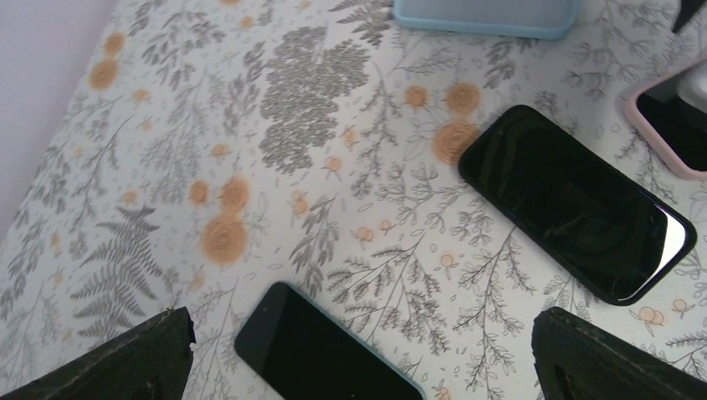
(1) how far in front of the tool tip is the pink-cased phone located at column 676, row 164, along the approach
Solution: 6.4 inches
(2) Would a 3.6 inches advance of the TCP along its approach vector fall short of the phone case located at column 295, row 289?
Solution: yes
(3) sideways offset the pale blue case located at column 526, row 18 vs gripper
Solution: 5.6 inches to the right
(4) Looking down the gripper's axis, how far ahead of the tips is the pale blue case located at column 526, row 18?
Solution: 10.8 inches
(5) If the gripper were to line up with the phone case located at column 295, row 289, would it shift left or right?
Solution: left
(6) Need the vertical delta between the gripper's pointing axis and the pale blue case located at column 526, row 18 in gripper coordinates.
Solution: 3.2 inches up
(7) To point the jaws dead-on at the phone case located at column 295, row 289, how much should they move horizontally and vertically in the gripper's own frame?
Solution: 2.1 inches to the left, 4.8 inches down
